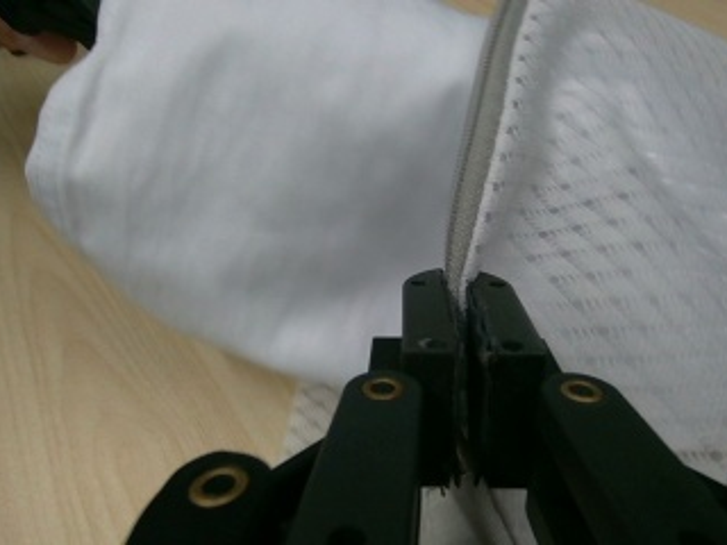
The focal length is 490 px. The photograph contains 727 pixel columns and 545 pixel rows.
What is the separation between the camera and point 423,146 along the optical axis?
0.432ft

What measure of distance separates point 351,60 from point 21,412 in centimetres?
16.4

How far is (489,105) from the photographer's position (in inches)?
5.01

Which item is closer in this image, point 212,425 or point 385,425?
point 385,425

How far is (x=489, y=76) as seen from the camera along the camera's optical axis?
0.420ft

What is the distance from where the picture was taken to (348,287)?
144 mm

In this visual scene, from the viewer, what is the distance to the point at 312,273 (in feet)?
0.459

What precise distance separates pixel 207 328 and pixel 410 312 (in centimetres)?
8.1

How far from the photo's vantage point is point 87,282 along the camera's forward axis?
212 mm

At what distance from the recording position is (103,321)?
0.658 ft

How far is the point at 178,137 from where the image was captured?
12.7 centimetres

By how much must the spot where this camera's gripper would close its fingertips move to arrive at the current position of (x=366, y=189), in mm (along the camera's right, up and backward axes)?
(-17, 31, -22)

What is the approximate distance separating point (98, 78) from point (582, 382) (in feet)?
0.375

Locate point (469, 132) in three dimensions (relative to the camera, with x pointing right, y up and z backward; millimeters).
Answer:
(28, 36, -127)

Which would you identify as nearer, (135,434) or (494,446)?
(494,446)

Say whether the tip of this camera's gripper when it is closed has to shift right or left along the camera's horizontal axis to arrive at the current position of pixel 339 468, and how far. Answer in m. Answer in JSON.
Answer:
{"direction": "left", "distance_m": 0.021}

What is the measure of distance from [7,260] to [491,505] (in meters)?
0.229

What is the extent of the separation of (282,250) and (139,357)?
9.0 centimetres

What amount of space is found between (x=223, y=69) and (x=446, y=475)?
10.9cm

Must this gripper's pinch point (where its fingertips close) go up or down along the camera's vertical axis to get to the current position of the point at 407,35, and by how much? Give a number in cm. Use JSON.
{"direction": "up", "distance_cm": 7.3}

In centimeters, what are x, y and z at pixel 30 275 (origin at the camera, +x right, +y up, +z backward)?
(-13.9, -0.1, -21.7)

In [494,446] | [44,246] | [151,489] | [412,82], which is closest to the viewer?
[494,446]

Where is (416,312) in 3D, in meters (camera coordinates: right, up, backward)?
(0.010, -0.007, -0.088)

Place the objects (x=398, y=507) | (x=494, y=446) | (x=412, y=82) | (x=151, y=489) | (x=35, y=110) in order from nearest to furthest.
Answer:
(x=398, y=507) < (x=494, y=446) < (x=412, y=82) < (x=151, y=489) < (x=35, y=110)

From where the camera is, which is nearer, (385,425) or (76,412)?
(385,425)

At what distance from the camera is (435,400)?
0.251 feet

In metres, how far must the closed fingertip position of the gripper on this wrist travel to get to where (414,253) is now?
0.036
